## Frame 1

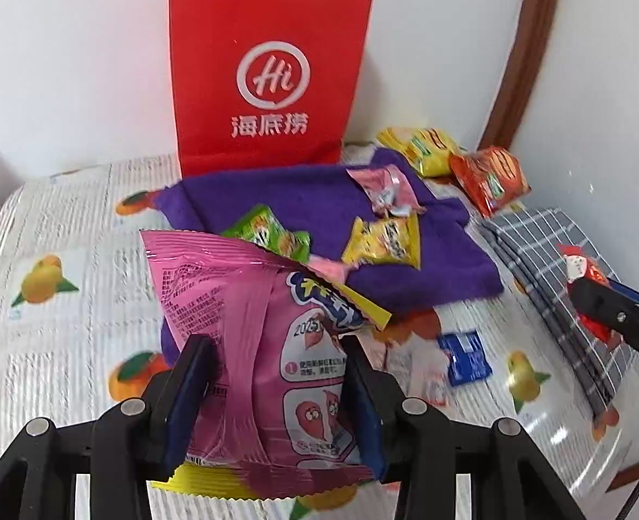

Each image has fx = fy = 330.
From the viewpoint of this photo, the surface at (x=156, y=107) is 40.2 centimetres away.
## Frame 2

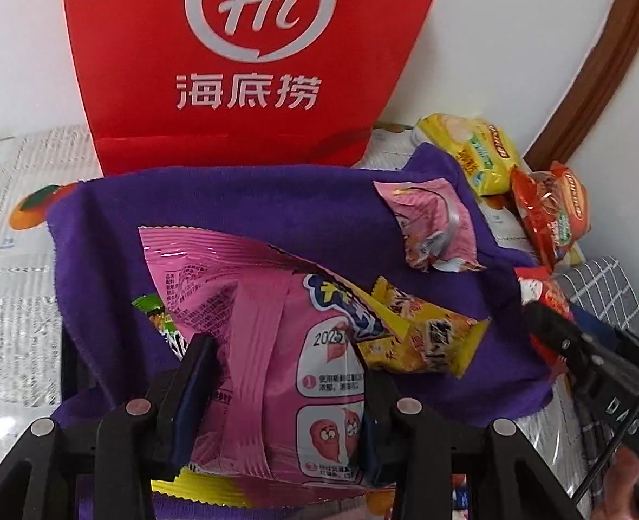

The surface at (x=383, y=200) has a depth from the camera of 26.9 centimetres.
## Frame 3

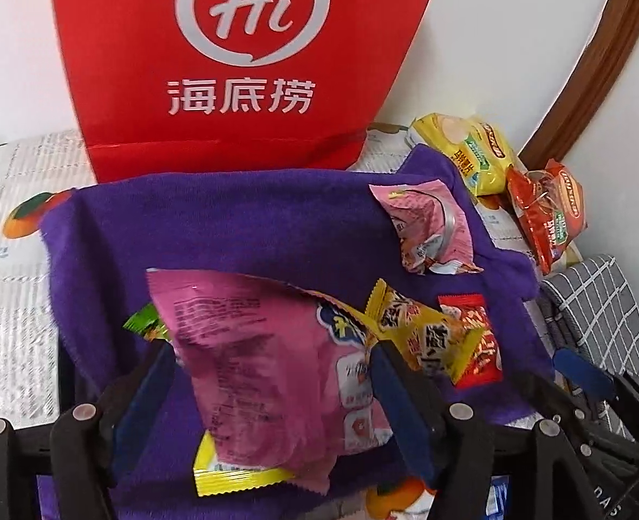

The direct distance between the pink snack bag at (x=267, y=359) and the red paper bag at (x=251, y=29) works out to 17.1 centimetres.
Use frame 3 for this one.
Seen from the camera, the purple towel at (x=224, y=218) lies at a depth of 22.9 centimetres.
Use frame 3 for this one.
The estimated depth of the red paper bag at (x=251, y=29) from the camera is 15.1 centimetres.
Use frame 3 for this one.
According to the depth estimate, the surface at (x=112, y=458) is 5.5 centimetres from the camera.
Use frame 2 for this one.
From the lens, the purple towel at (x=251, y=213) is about 23.8 centimetres away.
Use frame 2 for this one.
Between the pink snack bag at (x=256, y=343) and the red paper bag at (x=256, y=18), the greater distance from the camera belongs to the red paper bag.
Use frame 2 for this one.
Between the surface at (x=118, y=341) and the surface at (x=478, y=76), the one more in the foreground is the surface at (x=118, y=341).
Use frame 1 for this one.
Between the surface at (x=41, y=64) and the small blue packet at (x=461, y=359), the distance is 62.1 centimetres.
